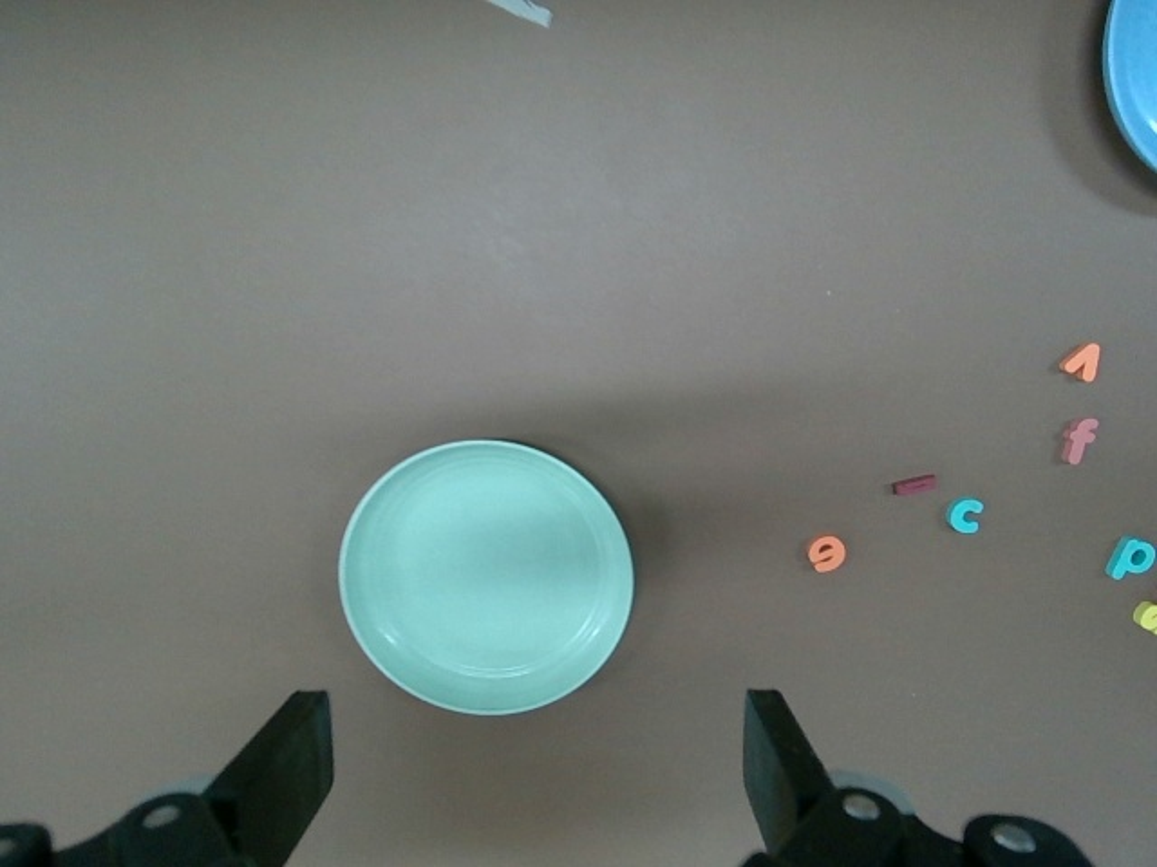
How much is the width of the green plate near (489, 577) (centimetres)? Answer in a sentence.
The green plate near (489, 577) measures 19.6 cm across.
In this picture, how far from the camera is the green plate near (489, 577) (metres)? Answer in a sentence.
The range from the camera to the green plate near (489, 577) is 0.492 m.
